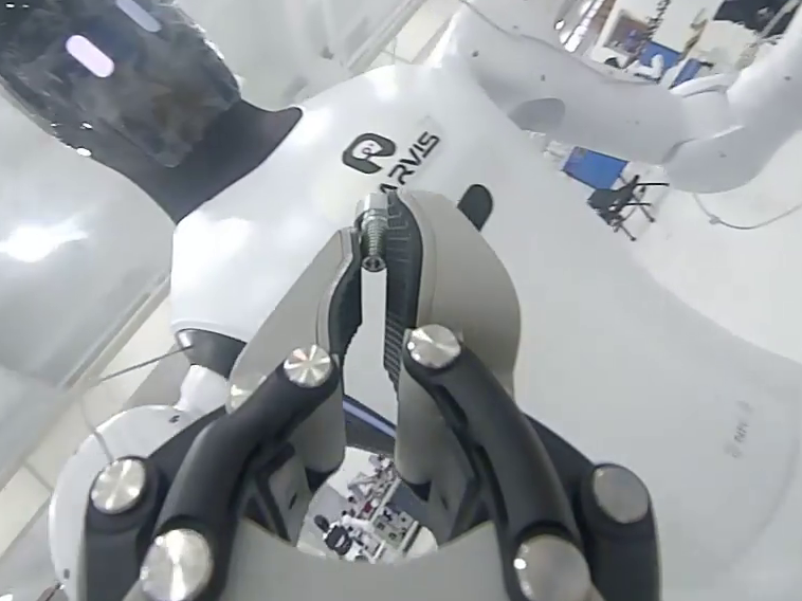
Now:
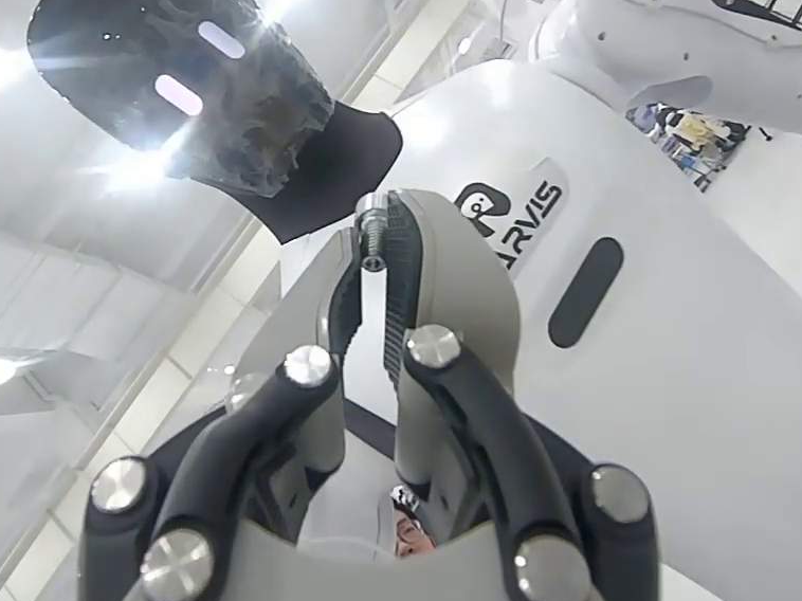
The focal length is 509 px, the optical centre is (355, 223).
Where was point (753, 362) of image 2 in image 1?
[606, 304]
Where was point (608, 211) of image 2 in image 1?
[481, 162]
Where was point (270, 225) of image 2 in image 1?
[167, 205]
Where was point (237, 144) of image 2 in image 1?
[144, 108]
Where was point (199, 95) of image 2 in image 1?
[111, 58]
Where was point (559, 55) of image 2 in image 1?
[441, 67]
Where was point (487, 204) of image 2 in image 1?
[375, 148]
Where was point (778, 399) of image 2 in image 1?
[629, 339]
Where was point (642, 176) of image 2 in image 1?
[505, 139]
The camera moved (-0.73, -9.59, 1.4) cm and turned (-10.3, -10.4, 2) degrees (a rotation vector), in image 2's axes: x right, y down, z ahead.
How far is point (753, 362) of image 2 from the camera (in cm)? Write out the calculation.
In image 1: (606, 304)
Lens distortion: too large to triangulate
Estimated depth: about 30.0 cm
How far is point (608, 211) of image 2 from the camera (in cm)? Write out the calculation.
In image 1: (481, 162)
Lens distortion: small
With the camera's turn undone = (481, 162) rotated by (10.3, 10.4, -2) degrees = (589, 52)
Shift in y = 52 - 211 = -159 px
Pixels from centre = 52 - 223 = -171 px
Depth = (focal length * move down - pixels from centre * move ahead) / shift = (509 * (-9.59) - (-171) * 1.4) / (-159) = (-4881.31 - (-239.4)) / (-159) = -4641.91 / (-159) = 29.2 cm
